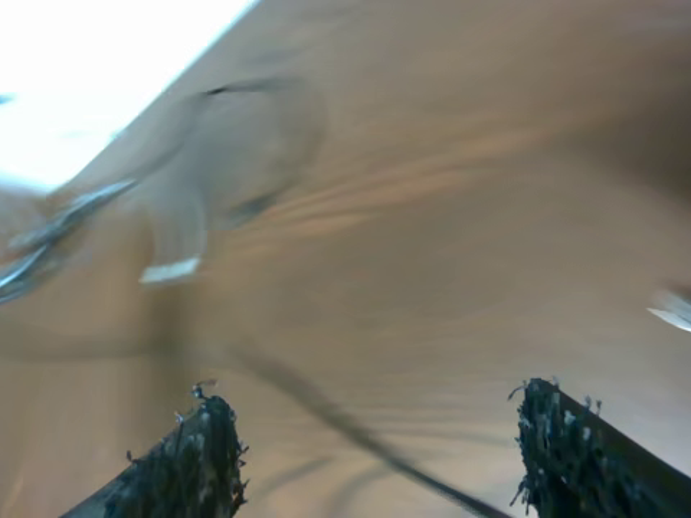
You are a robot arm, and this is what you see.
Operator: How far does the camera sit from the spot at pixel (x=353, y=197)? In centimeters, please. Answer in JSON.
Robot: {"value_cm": 37.0}
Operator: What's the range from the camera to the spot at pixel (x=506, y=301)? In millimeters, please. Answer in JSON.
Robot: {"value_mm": 273}
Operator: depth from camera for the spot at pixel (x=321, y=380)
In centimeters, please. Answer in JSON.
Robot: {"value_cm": 36.7}
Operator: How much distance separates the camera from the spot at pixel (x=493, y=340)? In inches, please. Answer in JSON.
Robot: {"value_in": 10.8}
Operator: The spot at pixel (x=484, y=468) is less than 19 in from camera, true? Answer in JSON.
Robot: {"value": true}
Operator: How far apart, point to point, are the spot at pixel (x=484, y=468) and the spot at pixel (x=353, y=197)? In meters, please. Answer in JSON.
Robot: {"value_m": 0.212}
